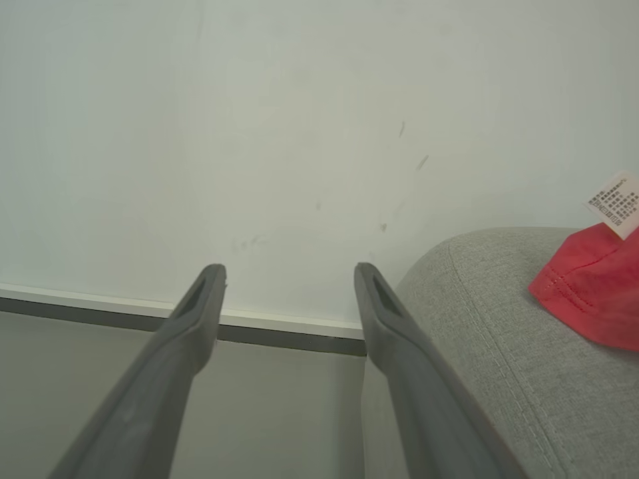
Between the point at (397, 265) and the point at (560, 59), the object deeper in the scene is the point at (397, 265).
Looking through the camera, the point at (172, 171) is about 0.42m away.
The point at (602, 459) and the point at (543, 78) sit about 0.37m from each other.
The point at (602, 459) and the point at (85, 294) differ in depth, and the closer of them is the point at (602, 459).
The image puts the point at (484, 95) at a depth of 0.37m.
